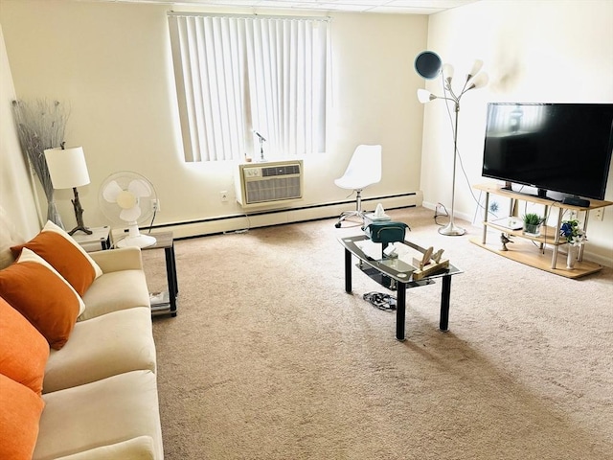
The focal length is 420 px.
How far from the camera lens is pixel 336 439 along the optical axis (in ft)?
5.88

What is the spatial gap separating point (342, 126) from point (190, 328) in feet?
10.5

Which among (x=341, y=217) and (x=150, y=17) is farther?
(x=341, y=217)

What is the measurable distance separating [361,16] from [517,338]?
3.86 metres

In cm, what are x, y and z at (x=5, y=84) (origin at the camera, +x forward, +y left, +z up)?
(346, 249, 120)

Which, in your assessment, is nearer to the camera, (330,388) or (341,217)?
(330,388)

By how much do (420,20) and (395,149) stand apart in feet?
4.99

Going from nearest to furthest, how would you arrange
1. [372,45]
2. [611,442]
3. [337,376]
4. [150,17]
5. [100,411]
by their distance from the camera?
[100,411]
[611,442]
[337,376]
[150,17]
[372,45]

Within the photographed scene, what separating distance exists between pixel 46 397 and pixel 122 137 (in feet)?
10.6

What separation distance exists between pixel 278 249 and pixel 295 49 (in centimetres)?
219

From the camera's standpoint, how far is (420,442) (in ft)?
5.78

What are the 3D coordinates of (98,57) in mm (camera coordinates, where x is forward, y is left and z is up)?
(3926, 1956, 1623)

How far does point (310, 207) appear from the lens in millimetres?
5082

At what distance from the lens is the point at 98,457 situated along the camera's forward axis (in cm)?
110

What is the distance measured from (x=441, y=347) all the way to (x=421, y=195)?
11.3 ft

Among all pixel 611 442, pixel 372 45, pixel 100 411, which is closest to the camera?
pixel 100 411

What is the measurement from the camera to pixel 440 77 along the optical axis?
4812mm

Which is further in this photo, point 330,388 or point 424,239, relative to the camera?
point 424,239

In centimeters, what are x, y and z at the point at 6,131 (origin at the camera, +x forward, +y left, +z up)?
(326, 234, 76)

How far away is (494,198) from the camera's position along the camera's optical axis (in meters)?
4.43

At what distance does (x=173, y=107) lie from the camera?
428cm

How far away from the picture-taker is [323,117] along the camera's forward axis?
4855 mm

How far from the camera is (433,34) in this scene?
4977 millimetres
